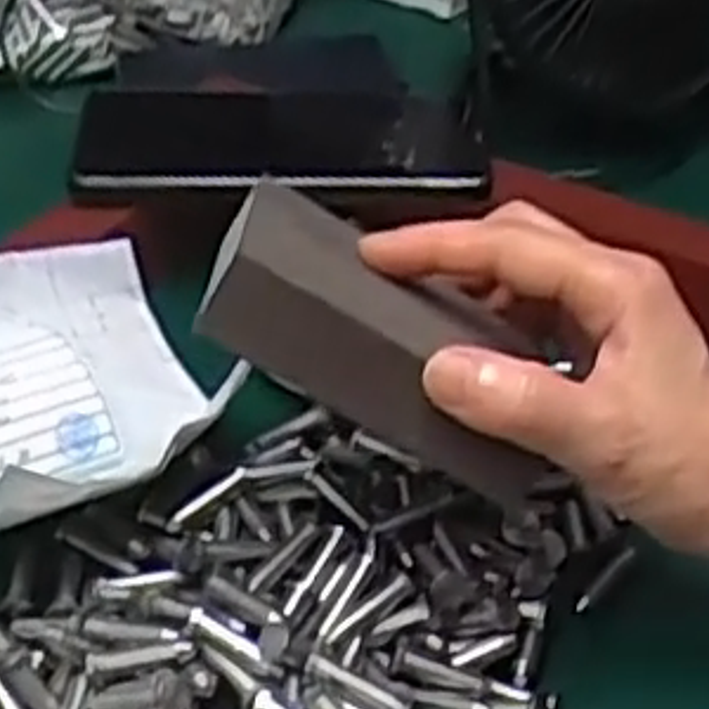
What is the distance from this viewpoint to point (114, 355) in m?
0.50

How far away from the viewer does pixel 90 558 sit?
43.7cm

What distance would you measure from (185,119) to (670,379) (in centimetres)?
30.2

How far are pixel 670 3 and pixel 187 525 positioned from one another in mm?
309

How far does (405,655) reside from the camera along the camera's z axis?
380 millimetres

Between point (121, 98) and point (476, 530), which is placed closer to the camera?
point (476, 530)

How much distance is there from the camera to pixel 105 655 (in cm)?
38.5

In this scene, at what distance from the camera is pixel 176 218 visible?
1.766 ft

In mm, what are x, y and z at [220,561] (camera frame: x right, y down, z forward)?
(-40, 62, 412)

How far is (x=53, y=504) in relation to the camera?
39.6 cm

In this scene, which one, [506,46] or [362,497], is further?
[506,46]

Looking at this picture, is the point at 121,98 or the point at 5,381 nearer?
the point at 5,381

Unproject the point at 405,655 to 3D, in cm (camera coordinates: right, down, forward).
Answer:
(1.4, 8.4, 38.0)

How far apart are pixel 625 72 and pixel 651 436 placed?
12.53 inches

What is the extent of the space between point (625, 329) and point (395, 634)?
10.8cm

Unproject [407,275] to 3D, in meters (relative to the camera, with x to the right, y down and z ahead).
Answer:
(0.015, -0.021, 0.384)

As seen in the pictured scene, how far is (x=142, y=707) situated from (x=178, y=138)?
30.4 cm

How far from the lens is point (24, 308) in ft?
1.61

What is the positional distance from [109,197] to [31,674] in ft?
0.68

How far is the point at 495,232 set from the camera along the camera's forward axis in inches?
14.61

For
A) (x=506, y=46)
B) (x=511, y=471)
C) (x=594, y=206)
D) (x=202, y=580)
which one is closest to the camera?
(x=511, y=471)

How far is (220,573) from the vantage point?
40.9 centimetres

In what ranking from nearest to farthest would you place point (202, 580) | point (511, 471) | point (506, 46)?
point (511, 471) → point (202, 580) → point (506, 46)
